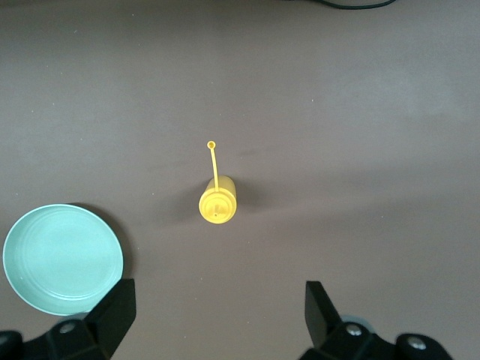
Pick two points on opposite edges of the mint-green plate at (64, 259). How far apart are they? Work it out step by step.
True size: about 19.2 cm
Opposite edges: (22, 298), (98, 217)
Apparent size = sqrt((98 - 22)^2 + (298 - 217)^2) = 111 px
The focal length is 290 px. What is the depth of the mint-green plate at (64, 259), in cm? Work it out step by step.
Depth = focal length * true size / apparent size = 290 * 19.2 / 111 = 50.2 cm
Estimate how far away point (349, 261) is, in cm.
53.4
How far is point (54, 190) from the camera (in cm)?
50.0
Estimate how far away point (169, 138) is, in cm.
49.6
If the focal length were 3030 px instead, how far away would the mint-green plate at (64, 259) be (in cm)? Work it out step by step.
Depth = focal length * true size / apparent size = 3030 * 19.2 / 111 = 524.1 cm
